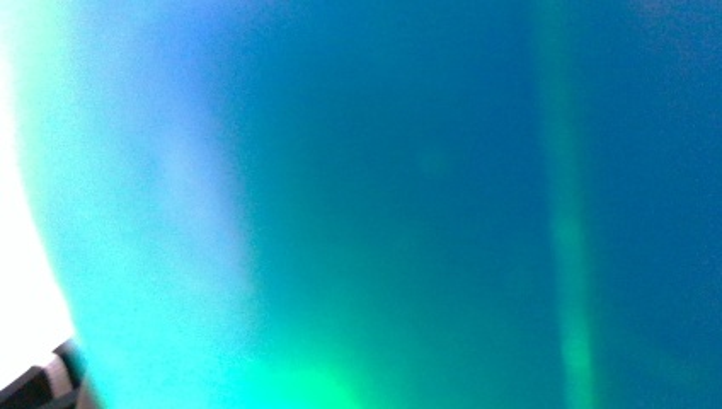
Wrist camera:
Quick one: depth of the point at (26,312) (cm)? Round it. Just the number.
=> 19
